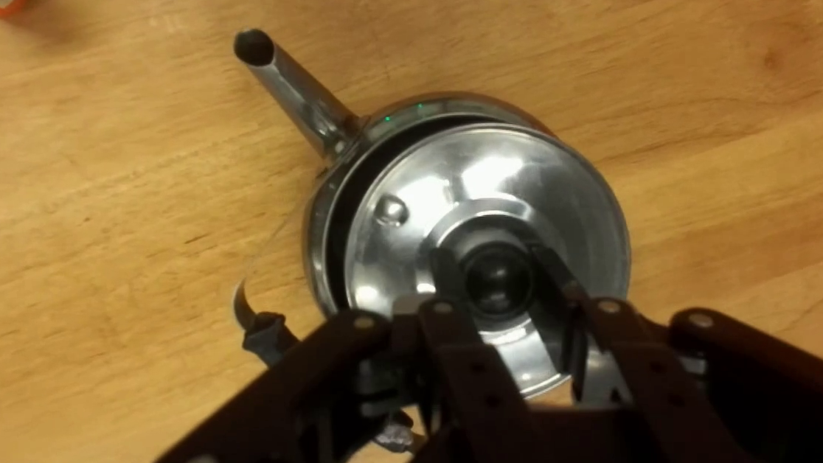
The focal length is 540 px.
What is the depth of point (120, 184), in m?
0.243
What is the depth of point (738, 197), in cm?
27.5
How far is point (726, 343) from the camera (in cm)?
11.3
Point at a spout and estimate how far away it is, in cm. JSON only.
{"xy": [328, 128], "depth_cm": 20.4}
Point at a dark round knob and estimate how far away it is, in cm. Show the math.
Position in the image: (498, 270)
Edge pixels: (494, 242), (503, 318)
Apparent size = sqrt((503 - 494)^2 + (318 - 242)^2) = 77 px
Actual size: about 2.4 cm
Depth = focal length * actual size / apparent size = 540 * 2.4 / 77 = 16.8 cm
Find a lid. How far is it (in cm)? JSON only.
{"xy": [488, 185], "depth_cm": 17.3}
